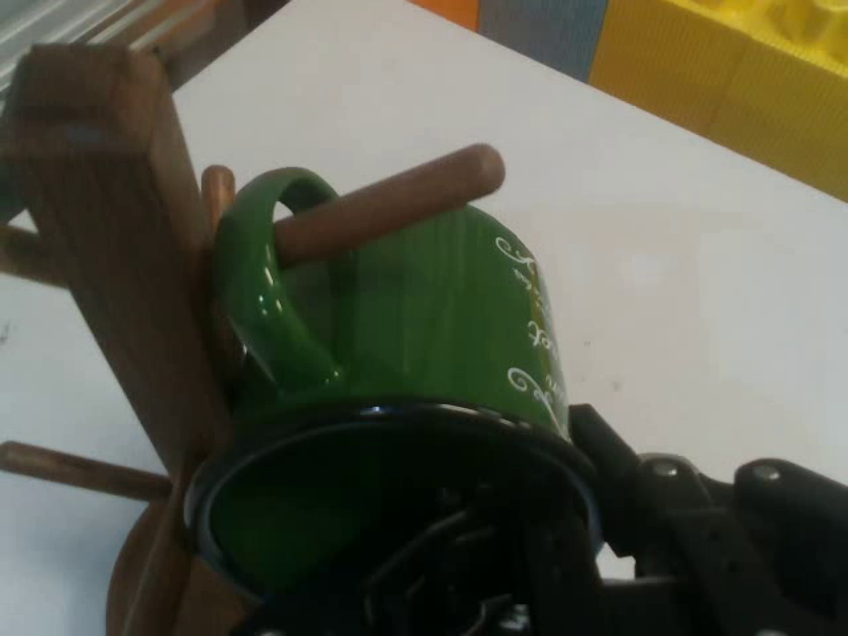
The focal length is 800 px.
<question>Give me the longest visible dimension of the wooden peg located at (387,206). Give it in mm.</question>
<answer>I make the wooden peg located at (387,206) about 44 mm.</answer>
